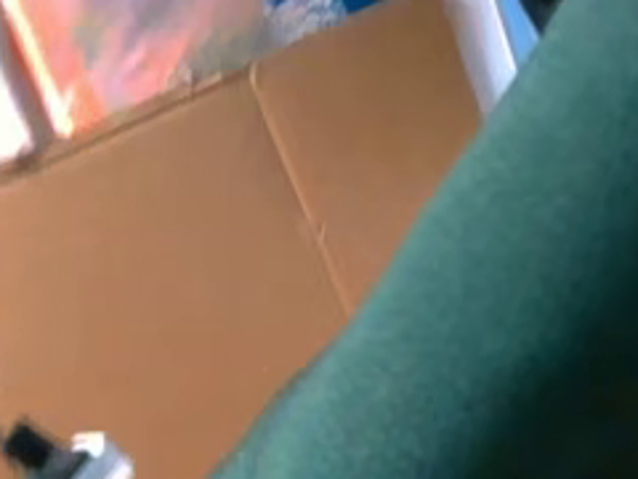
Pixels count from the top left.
Question: What is the depth value of pixel column 307, row 219?
a: 1580 mm
b: 531 mm
c: 916 mm
Answer: c

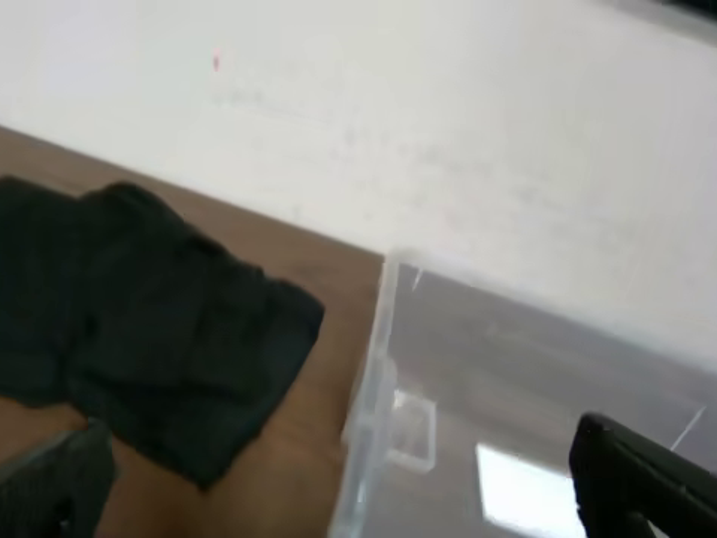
Question: What is the depth value of pixel column 557, row 245?
a: 87 mm
b: 170 mm
c: 649 mm
d: 332 mm
Answer: c

